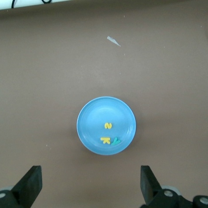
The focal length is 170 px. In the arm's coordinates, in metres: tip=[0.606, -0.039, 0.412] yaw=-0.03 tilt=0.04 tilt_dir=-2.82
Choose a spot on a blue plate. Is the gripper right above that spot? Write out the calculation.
Blue plate: pixel (90, 121)
Spot straight below the gripper: (103, 111)
Offset right in the picture ≈ -0.047 m
Offset up in the picture ≈ -0.034 m
Picture right, in the arm's axes = (cos(yaw), sin(yaw)) = (cos(-0.03), sin(-0.03)) = (1.000, -0.030)
Picture up, in the arm's axes = (-sin(yaw), cos(yaw)) = (0.030, 1.000)
Move = offset right × picture right + offset up × picture up = -0.047 × (1.000, -0.030) + (-0.034) × (0.030, 1.000) = (-0.048, -0.033) m
Target = tip + move = (0.606, -0.039) + (-0.048, -0.033) = (0.558, -0.072) m
Length of the move = √((-0.048)² + (-0.033)²) = 0.058 m
Lined up (within 0.02 m)? 0.058 ≥ 0.02, so no
